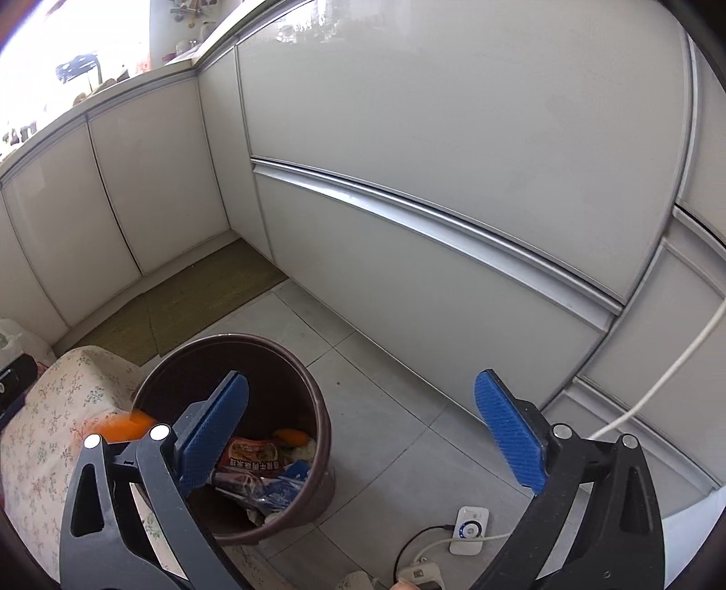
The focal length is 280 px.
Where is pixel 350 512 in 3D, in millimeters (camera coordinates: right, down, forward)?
(-23, 382, 385)

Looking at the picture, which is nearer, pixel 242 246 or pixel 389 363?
pixel 389 363

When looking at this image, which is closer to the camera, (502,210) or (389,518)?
(502,210)

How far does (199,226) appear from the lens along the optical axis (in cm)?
90.1

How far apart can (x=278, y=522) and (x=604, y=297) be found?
337 mm

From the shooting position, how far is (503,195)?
0.728ft

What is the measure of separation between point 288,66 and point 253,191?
0.38 metres

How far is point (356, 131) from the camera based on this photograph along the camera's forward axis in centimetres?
31.0

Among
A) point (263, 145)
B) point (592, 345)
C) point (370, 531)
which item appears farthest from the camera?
point (263, 145)

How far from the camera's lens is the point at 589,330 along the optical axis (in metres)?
0.20

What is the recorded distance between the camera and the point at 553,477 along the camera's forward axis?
45 millimetres

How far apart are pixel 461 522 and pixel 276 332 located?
0.62 meters

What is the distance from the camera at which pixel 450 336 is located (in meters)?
0.38

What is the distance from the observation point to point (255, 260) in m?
0.96

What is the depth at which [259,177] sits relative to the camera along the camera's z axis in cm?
58.6

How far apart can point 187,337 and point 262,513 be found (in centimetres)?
56.8

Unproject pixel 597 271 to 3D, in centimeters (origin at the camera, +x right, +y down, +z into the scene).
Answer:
(20.2, -2.1, 17.8)

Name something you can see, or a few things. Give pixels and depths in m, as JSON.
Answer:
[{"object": "bin", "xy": [320, 408], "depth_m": 0.254}, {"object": "red wrapper", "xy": [252, 454], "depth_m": 0.379}]
